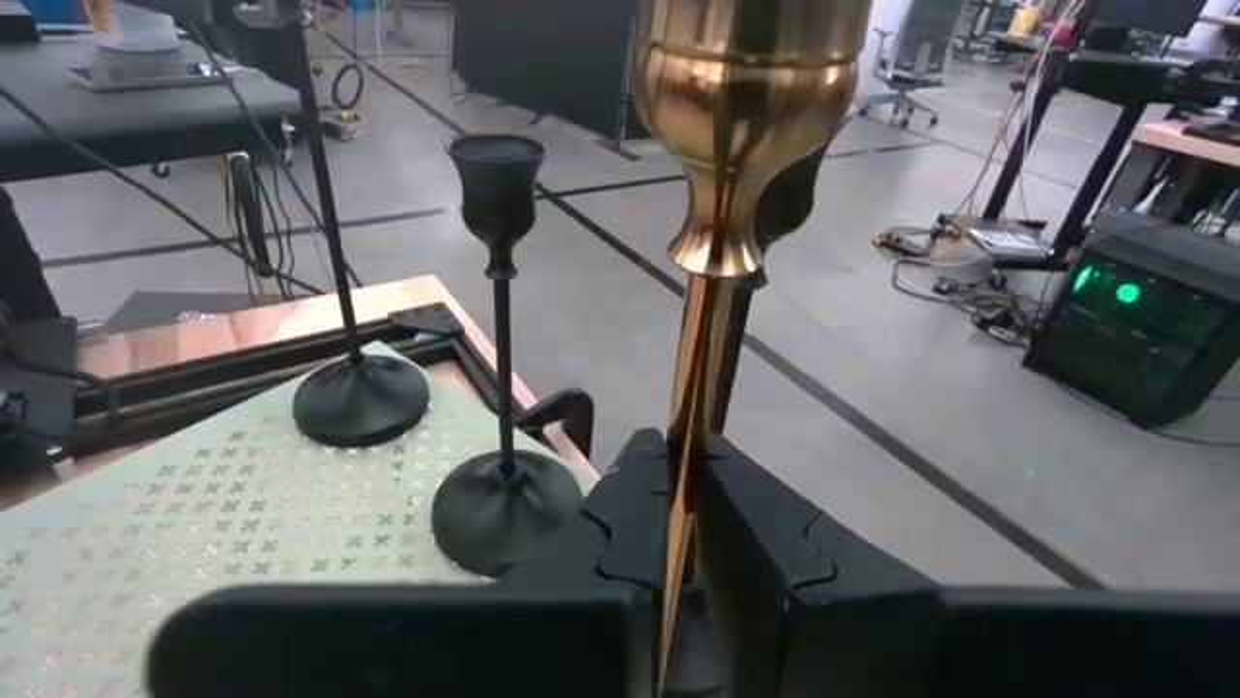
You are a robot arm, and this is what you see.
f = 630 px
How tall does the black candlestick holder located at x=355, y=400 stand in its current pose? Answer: Around 2.5 centimeters.
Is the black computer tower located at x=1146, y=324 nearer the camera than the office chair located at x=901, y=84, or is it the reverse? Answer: The black computer tower.
